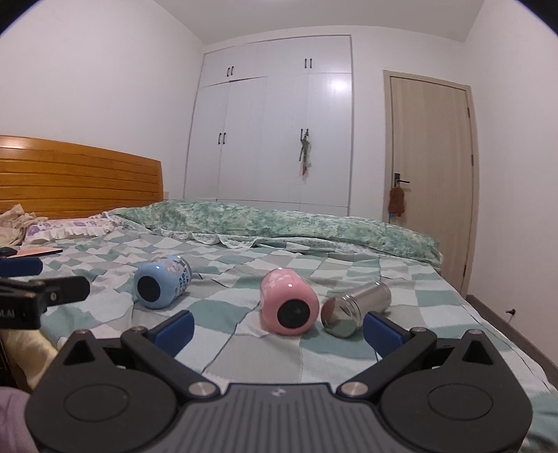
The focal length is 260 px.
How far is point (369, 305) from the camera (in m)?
0.38
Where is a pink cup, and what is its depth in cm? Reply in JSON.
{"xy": [289, 301], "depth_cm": 34.4}
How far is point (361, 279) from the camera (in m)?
0.63
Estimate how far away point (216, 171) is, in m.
2.50
